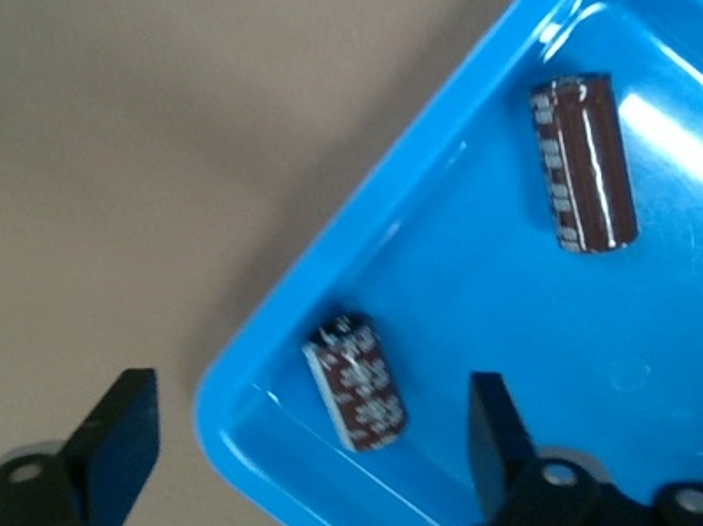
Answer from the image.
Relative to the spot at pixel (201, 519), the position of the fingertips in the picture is higher.
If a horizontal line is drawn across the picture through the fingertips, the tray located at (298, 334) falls above it.
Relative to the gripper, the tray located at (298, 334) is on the left.
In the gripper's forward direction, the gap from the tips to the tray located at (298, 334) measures 4.0 in.
